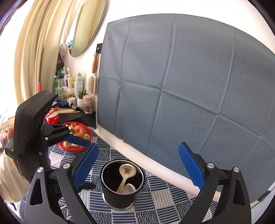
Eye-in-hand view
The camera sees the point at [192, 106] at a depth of 29.9 centimetres.
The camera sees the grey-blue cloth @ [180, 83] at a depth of 30.4 centimetres.
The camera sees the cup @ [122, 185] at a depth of 24.0 centimetres.
